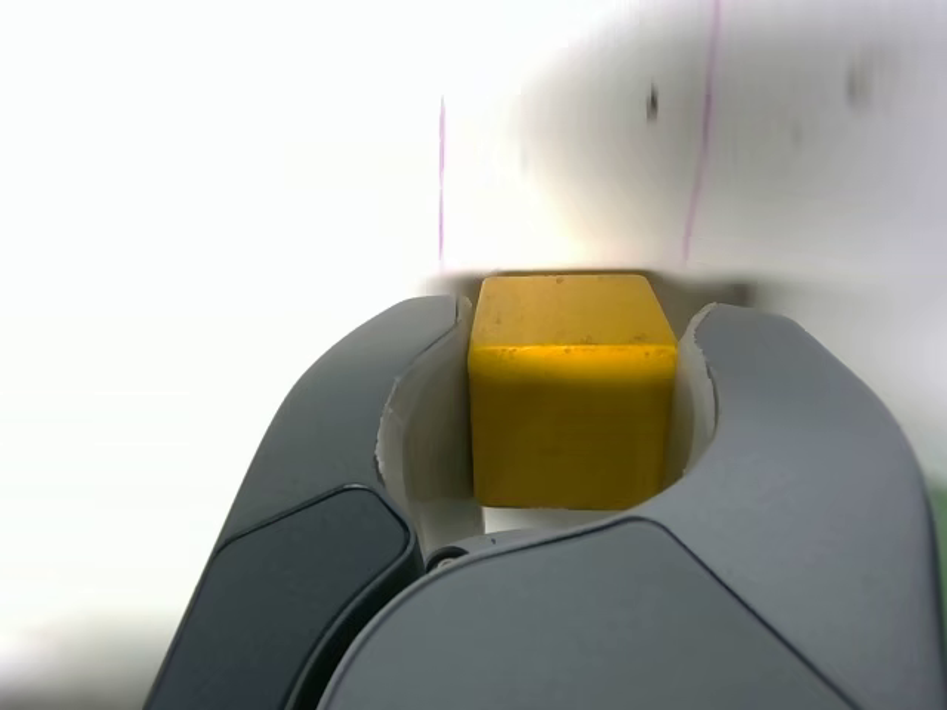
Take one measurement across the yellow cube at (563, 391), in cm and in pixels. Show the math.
Physical size ≈ 3.7 cm
Edges: (471, 391), (671, 391)
Size in the image = 671 − 471 = 200 px
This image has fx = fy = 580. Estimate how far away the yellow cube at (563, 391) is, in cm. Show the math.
Depth = focal length × physical size / size in the image = 580 × 3.7 / 200 = 10.7 cm
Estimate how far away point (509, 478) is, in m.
0.119
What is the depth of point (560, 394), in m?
0.109
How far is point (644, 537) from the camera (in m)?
0.061
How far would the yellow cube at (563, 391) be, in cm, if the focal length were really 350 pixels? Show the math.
Depth = focal length × physical size / size in the image = 350 × 3.7 / 200 = 6.5 cm
